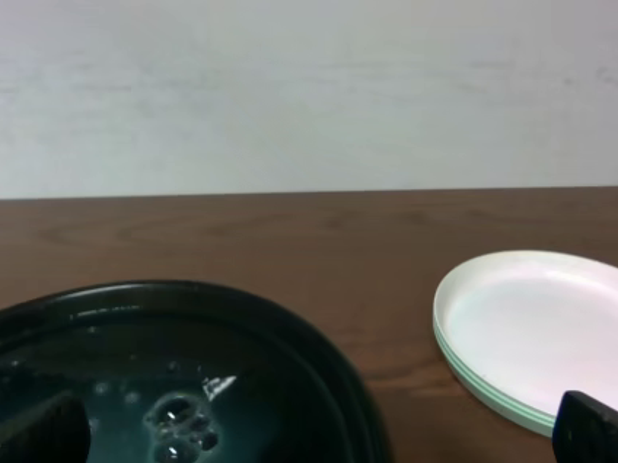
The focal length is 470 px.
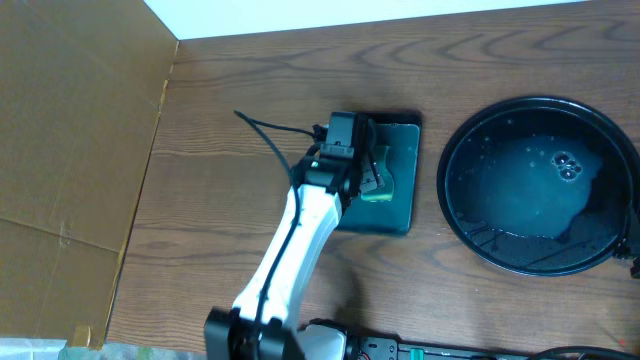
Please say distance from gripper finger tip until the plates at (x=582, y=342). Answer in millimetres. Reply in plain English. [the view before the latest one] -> roughly 323 mm
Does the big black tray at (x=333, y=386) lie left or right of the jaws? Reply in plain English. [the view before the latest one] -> The big black tray at (x=333, y=386)? right.
